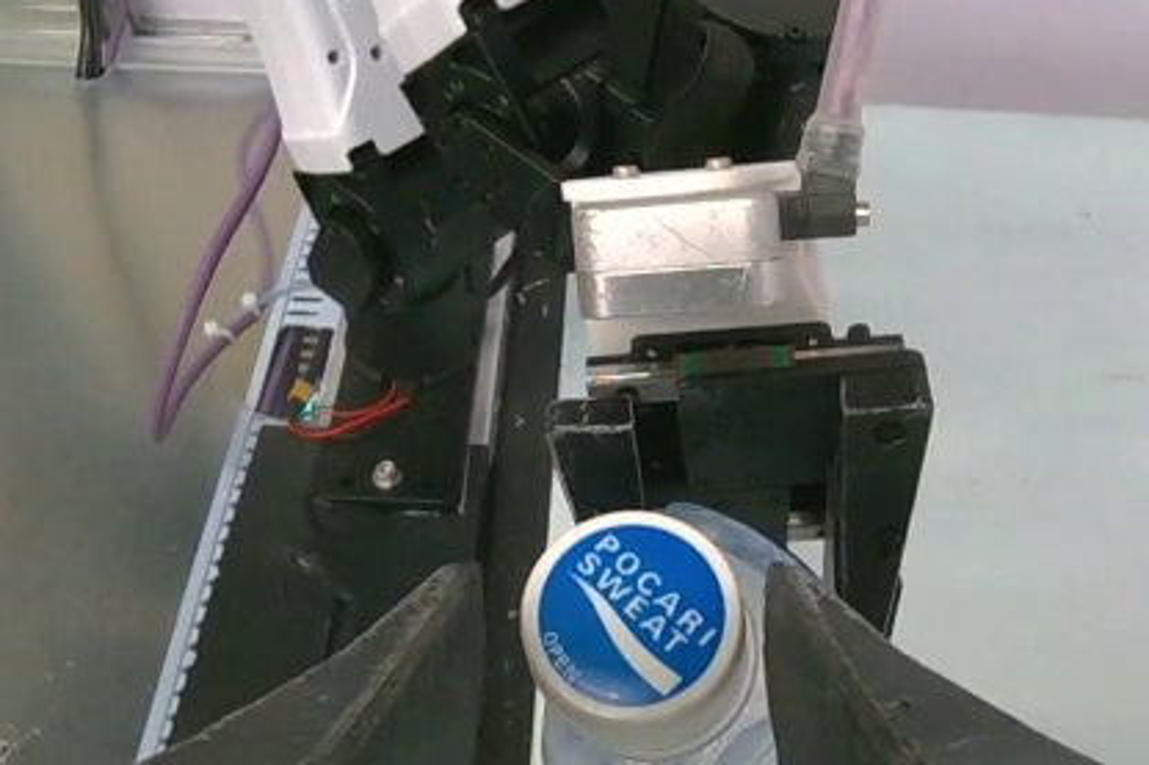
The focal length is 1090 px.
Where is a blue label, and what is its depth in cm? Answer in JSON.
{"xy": [633, 614], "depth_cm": 13.8}
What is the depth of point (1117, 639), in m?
0.500
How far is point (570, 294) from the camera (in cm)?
62.7
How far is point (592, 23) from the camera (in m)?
0.340
